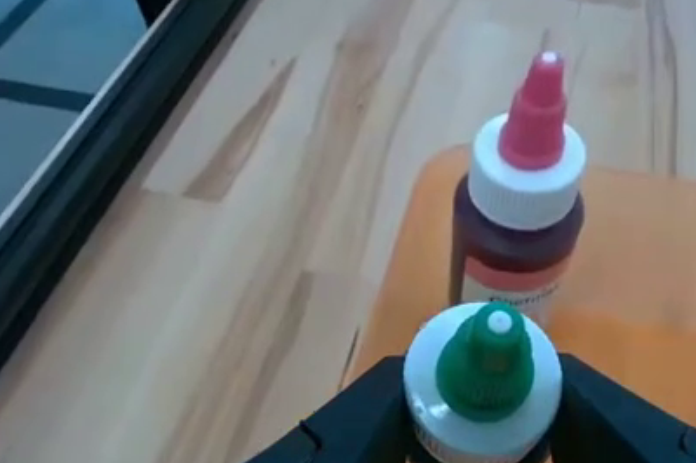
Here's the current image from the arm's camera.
Would a student be correct in claiming the camera is closer to the green-capped bottle at pixel (481, 394) than to the red-capped bottle at pixel (519, 202)?
Answer: Yes
If pixel rows were numbered from the bottom of the photo upward, which of the green-capped bottle at pixel (481, 394) or the red-capped bottle at pixel (519, 202) would sit on a lower-numbered row?
Answer: The green-capped bottle
Imagine walking toward the camera from a point far beyond both objects along its line of sight. Which would you reach first, the red-capped bottle at pixel (519, 202) or the green-capped bottle at pixel (481, 394)?
Answer: The red-capped bottle
